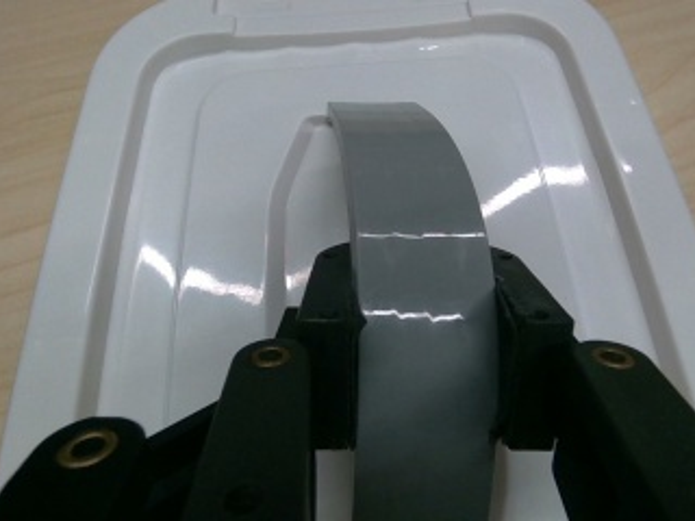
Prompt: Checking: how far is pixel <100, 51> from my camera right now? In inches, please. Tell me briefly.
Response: Pixel <100, 51> is at a depth of 7.0 in.

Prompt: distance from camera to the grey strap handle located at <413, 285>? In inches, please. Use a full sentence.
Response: The grey strap handle located at <413, 285> sits 3.1 in from the camera.

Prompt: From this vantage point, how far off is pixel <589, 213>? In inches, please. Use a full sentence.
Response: The distance from the camera to pixel <589, 213> comes out to 5.4 in.

